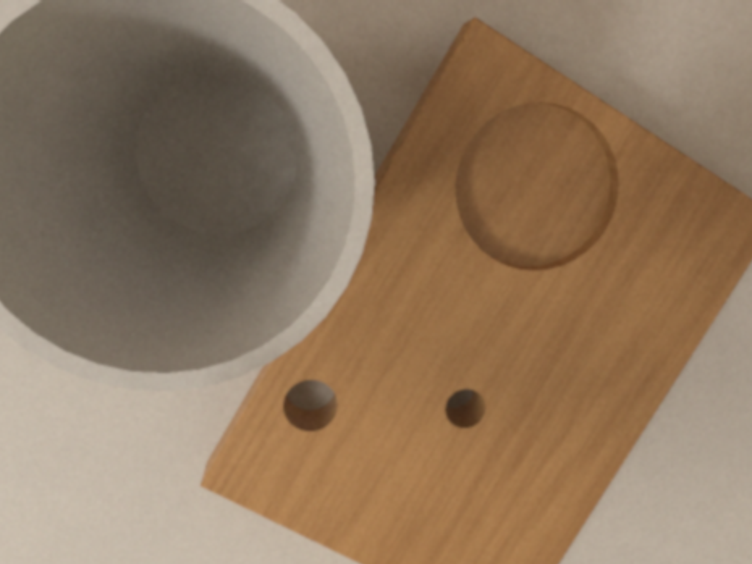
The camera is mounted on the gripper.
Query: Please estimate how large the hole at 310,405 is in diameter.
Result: 0.014 m.
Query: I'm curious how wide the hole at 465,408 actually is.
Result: 0.011 m.
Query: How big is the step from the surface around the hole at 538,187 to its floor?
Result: 0.007 m.
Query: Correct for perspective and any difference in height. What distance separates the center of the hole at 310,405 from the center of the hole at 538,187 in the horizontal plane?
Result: 0.082 m.
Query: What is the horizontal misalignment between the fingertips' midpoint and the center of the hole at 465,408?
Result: 0.025 m.
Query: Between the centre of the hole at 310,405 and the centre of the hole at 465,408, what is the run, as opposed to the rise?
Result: 0.041 m.
